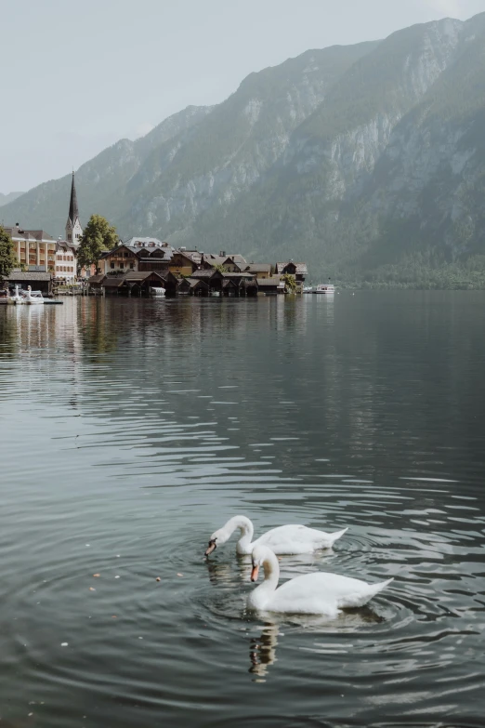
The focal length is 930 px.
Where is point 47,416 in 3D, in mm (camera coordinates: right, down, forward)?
(-6745, 1803, 32344)

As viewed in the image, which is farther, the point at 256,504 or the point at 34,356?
the point at 34,356

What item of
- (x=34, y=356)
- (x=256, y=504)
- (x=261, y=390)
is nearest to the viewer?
(x=256, y=504)

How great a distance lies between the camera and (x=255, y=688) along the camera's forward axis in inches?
435

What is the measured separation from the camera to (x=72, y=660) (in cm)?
1176

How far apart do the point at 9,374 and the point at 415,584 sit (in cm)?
3471

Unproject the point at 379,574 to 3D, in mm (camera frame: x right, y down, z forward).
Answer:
(2182, 3343, 14859)

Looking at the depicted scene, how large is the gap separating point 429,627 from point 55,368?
38.0 meters

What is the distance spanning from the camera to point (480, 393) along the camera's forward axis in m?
39.8

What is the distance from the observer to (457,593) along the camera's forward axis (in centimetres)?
1402

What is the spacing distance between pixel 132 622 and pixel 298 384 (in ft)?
99.2

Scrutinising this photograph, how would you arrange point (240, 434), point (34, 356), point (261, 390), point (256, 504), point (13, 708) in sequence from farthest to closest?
point (34, 356) → point (261, 390) → point (240, 434) → point (256, 504) → point (13, 708)

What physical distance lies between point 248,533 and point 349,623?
124 inches

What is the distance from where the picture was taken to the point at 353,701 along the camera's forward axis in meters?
10.7

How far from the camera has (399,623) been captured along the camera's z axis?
12930 millimetres

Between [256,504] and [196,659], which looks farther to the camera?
[256,504]

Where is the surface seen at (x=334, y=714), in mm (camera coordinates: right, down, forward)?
(1035, 3923, 10453)

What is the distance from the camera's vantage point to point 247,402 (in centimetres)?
3625

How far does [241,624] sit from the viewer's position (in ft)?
42.3

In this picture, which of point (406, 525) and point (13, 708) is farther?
point (406, 525)

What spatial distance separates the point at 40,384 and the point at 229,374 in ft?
31.9

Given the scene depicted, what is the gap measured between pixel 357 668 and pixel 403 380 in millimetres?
34107

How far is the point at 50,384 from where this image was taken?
41625 millimetres
